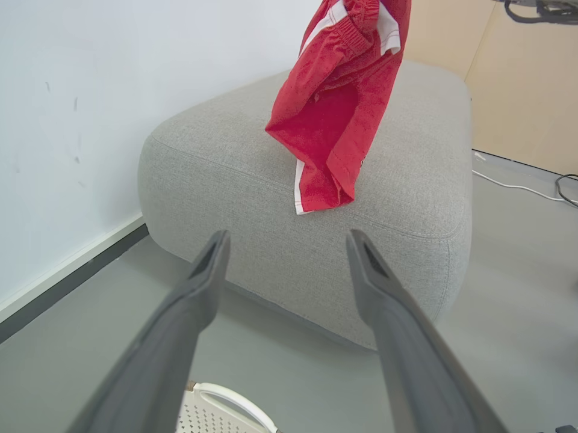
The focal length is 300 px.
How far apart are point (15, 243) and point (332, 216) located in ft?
1.697

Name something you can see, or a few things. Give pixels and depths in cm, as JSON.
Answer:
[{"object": "seat", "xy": [261, 168], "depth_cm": 41.9}, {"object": "hanging garment", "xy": [333, 109], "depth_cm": 36.9}]

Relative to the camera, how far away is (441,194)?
1.322ft

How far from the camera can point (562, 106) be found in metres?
1.114

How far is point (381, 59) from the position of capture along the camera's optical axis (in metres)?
0.317

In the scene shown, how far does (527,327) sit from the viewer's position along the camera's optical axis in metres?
0.625

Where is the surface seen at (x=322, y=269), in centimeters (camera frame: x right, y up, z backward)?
(4.6, -7.4, -40.2)

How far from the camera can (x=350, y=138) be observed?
35.7cm

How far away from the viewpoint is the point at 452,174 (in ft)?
1.487

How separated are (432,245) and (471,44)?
1.186 m

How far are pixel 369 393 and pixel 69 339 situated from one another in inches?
21.69

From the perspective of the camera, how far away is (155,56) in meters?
0.587

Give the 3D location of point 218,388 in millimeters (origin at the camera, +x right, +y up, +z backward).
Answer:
(-86, -209, -336)

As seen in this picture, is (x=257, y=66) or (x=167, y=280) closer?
(x=167, y=280)

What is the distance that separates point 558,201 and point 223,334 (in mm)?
1318

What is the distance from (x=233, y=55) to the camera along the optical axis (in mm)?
796

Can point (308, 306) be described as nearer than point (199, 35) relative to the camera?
Yes

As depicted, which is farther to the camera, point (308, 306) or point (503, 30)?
point (503, 30)
